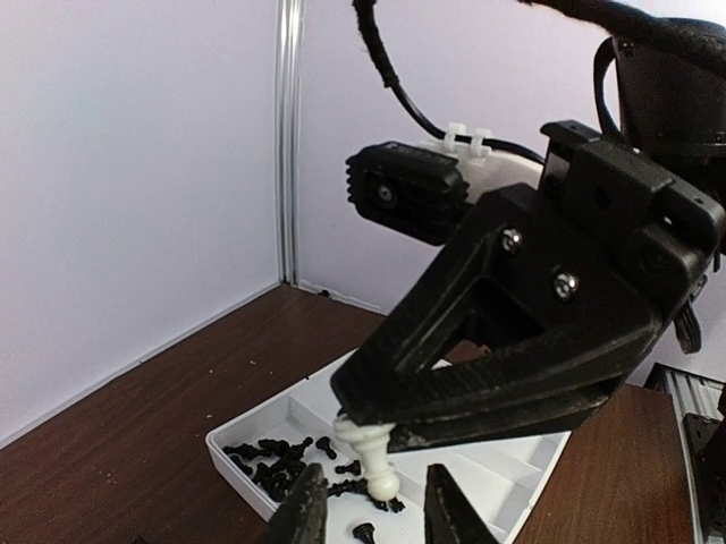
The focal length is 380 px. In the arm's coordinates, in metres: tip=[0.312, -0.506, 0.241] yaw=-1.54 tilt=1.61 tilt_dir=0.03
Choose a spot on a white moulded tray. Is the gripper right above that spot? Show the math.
White moulded tray: at (503, 475)
Where the gripper would land: (377, 481)
Gap right in the picture ≈ 0.133 m
Gap up in the picture ≈ 0.171 m
Picture right, in the arm's axes = (cos(yaw), sin(yaw)) = (cos(-1.54), sin(-1.54)) = (0.031, -1.000)
Picture up, in the arm's axes = (-sin(yaw), cos(yaw)) = (1.000, 0.031)
Move = gap right * picture right + gap up * picture up = 0.133 * (0.031, -1.000) + 0.171 * (1.000, 0.031) = (0.175, -0.128) m
Target = tip + move = (0.312, -0.506) + (0.175, -0.128) = (0.487, -0.634) m
Distance to move = sqrt(0.175^2 + (-0.128)^2) = 0.217 m
Lined up (within 0.02 m)? 0.217 >= 0.02, so no
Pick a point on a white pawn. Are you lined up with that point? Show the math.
White pawn: at (369, 439)
Where the gripper would land: (377, 481)
Gap right in the picture ≈ -0.002 m
Gap up in the picture ≈ -0.003 m
Picture right, in the arm's axes = (cos(yaw), sin(yaw)) = (cos(-1.54), sin(-1.54)) = (0.031, -1.000)
Picture up, in the arm's axes = (-sin(yaw), cos(yaw)) = (1.000, 0.031)
Move = gap right * picture right + gap up * picture up = -0.002 * (0.031, -1.000) + (-0.003) * (1.000, 0.031) = (-0.003, 0.002) m
Target = tip + move = (0.312, -0.506) + (-0.003, 0.002) = (0.309, -0.504) m
Distance to move = sqrt((-0.003)^2 + 0.002^2) = 0.004 m
Lined up (within 0.02 m)? 0.004 < 0.02, so yes
